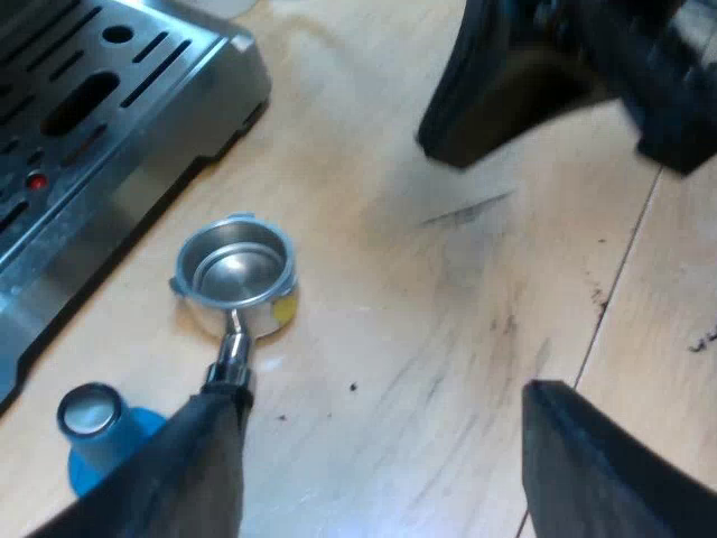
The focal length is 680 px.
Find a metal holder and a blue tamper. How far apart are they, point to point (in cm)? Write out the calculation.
Metal holder: pixel (235, 272), depth: about 36.1 cm
Blue tamper: pixel (95, 432), depth: about 25.8 cm
Difference across the image: about 7.0 cm
Depth difference = 36.1 - 25.8 = 10.3 cm
Distance = sqrt(difference across the image^2 + depth difference^2) = sqrt(7.0^2 + 10.3^2) = 12.5 cm
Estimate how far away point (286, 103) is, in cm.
46.1
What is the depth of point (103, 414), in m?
0.262
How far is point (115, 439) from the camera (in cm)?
26.6
